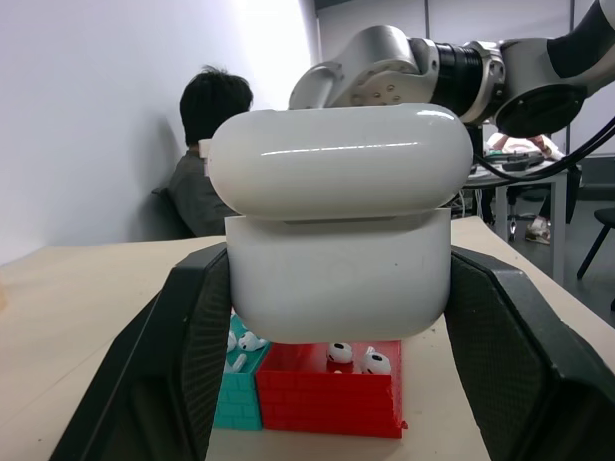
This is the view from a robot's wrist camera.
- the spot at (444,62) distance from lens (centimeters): 28
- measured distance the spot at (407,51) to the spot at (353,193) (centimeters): 24
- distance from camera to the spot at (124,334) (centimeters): 7
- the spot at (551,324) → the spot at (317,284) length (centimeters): 4
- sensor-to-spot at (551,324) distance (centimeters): 6
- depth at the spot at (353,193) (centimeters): 7
